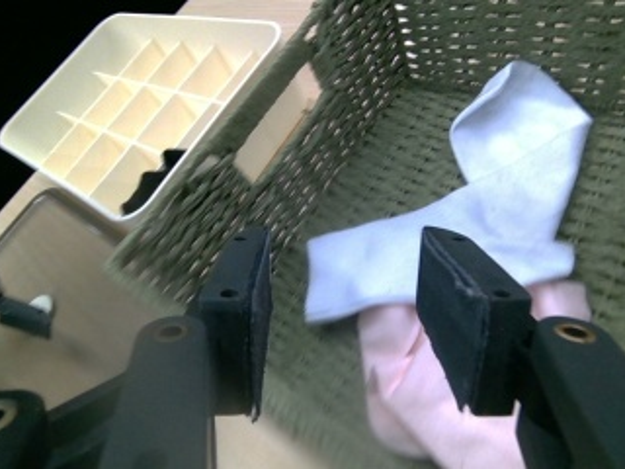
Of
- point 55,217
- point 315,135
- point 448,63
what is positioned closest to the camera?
point 315,135

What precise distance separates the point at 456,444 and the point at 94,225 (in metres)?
0.38

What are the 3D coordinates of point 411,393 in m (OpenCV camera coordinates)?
(0.049, 0.079, 0.212)

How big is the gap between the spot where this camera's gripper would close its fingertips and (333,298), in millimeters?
140

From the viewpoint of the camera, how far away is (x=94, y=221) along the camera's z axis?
424 millimetres

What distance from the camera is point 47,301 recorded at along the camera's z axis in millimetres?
388

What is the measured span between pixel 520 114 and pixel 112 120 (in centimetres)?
39.3

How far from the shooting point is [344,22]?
0.27m

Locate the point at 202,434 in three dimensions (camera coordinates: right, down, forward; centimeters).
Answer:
(-1.3, 2.3, 4.9)

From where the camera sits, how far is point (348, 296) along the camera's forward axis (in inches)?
9.62

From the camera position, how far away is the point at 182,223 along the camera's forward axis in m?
0.23

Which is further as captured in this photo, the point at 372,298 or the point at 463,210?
the point at 463,210

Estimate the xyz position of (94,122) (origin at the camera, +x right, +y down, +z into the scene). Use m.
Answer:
(-0.232, -0.120, 0.448)

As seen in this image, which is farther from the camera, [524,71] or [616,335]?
[524,71]

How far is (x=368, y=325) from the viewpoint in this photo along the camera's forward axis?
0.24 meters

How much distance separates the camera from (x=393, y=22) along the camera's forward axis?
1.005ft

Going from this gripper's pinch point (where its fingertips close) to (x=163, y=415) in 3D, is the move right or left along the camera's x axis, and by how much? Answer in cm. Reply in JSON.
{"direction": "left", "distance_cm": 2.6}

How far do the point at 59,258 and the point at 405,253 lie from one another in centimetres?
35.0

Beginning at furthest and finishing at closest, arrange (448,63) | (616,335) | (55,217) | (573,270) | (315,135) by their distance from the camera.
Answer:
(55,217) > (448,63) > (315,135) > (573,270) > (616,335)

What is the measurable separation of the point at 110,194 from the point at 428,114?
0.28m

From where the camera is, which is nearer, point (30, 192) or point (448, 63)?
point (448, 63)

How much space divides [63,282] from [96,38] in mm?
287

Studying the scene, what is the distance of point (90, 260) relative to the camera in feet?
1.31

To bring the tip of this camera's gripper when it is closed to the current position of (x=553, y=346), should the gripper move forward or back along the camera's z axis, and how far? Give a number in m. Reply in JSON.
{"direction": "back", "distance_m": 0.048}

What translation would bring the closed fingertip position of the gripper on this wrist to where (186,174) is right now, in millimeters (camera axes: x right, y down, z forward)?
(-73, -37, 107)

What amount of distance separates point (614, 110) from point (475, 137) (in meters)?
0.08

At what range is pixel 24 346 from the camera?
0.38m
